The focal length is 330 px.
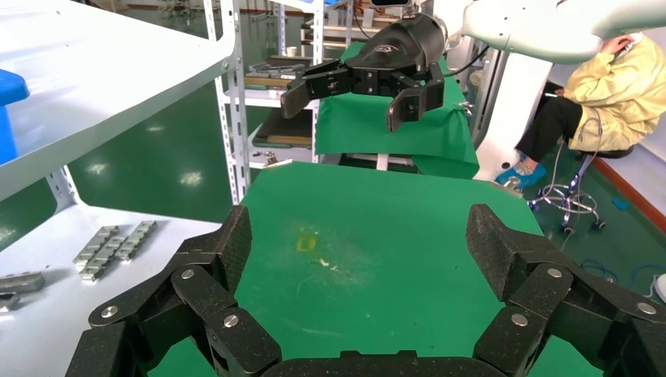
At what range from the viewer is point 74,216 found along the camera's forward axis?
80.9 cm

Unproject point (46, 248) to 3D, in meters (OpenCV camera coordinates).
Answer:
(-0.579, 0.124, 0.708)

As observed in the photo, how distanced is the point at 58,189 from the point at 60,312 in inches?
15.37

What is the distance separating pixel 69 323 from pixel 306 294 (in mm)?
398

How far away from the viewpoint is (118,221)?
2.697 ft

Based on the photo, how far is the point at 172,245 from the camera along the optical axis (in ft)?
2.575

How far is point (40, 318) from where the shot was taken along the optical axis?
0.578 metres

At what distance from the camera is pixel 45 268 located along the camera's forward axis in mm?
667

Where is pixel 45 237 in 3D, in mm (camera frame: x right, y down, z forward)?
(-602, 105, 733)

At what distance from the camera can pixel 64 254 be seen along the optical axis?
70.3 centimetres

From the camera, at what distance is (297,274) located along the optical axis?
675mm

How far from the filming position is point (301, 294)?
0.635 metres

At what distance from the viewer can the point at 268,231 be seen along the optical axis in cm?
78.0

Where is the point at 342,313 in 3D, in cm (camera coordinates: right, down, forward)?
(2.5, 22.6, 60.7)

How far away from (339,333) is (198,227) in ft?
1.572

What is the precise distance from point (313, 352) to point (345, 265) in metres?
0.201

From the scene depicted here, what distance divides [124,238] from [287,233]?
362 millimetres

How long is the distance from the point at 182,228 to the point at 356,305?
0.487 m
